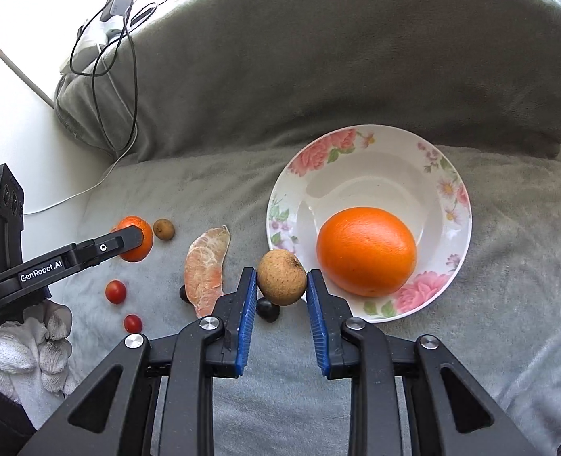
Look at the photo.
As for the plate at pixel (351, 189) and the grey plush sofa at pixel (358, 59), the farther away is the plate.
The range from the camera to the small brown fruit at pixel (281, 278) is 11 cm.
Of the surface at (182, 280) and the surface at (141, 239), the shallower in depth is the surface at (141, 239).
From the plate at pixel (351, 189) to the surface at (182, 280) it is 21 cm.
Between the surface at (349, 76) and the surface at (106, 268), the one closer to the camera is the surface at (349, 76).
